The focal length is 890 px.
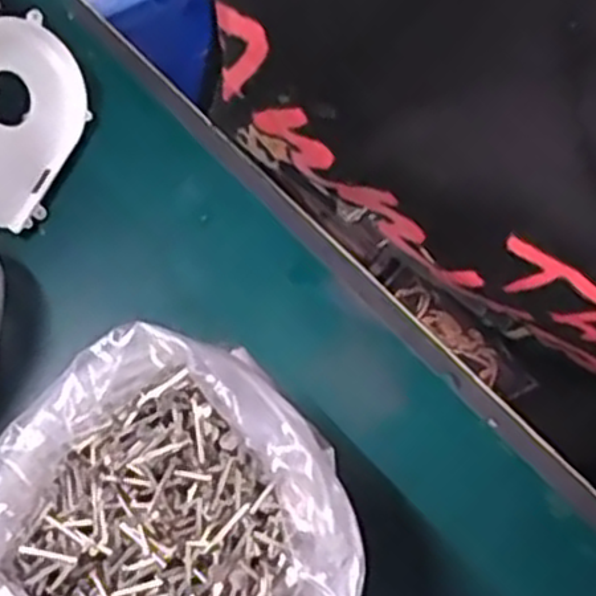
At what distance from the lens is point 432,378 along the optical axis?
1.175 feet

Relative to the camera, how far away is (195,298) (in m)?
0.375

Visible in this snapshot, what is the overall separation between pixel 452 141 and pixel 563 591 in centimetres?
18.0

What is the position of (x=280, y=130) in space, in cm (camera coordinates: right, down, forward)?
(-0.6, -5.4, 28.4)

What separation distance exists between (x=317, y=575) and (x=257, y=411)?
4.9cm

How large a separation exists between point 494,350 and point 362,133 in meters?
0.121

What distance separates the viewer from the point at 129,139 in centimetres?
40.1

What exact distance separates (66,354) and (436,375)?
0.493ft

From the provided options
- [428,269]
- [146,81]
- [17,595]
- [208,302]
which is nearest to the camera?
[17,595]

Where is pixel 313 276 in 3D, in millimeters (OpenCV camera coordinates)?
(6, -9, 374)

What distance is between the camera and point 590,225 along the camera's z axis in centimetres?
23.6

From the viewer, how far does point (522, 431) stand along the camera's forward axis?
0.350 metres

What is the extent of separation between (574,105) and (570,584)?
187 millimetres

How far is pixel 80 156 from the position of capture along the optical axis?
1.298 ft

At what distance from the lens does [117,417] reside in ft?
0.911

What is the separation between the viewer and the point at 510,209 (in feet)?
0.813

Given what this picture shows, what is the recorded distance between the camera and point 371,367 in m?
0.361

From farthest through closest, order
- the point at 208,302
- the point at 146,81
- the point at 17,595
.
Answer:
the point at 146,81, the point at 208,302, the point at 17,595

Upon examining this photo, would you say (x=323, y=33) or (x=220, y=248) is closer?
(x=323, y=33)

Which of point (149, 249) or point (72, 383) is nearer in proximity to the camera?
point (72, 383)

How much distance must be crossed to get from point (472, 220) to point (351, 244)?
12.2 centimetres

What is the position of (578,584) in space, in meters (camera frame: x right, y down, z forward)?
(0.102, 0.104, 0.330)

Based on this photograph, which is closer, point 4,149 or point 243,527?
point 243,527
